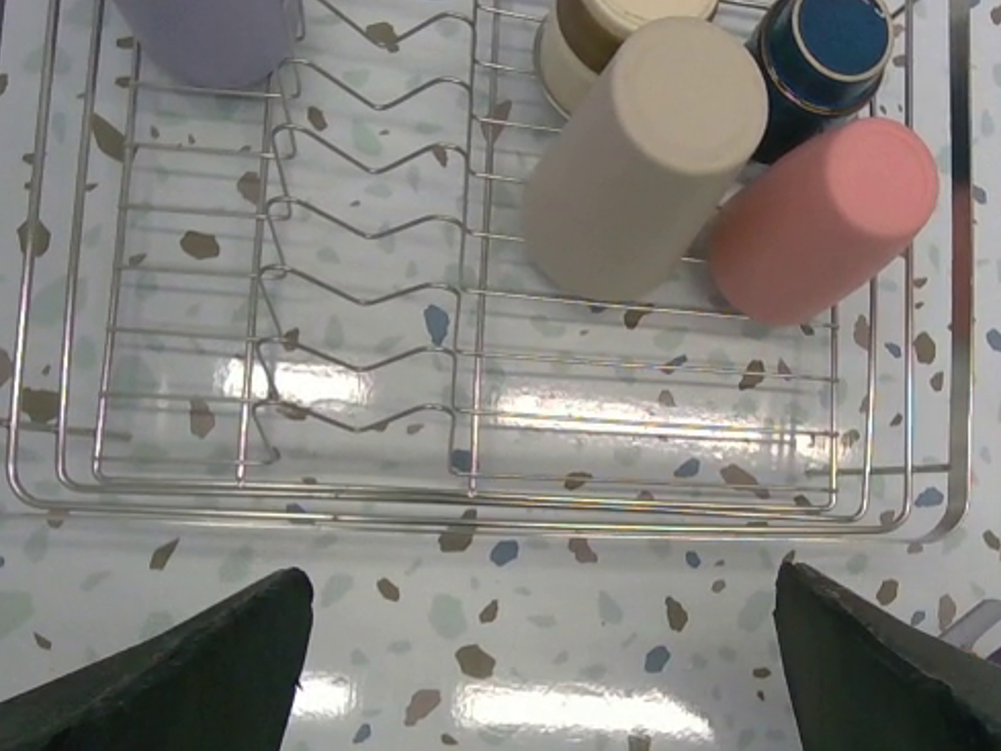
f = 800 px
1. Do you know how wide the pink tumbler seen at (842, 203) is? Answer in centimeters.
6.7 cm
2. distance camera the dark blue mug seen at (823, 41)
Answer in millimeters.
352 mm
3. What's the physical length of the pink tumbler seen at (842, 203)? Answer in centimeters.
11.8 cm
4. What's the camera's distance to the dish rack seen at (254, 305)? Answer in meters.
0.396 m
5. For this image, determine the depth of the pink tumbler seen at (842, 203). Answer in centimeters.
32.0 cm
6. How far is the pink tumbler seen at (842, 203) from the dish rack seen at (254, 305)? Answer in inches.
11.1 in
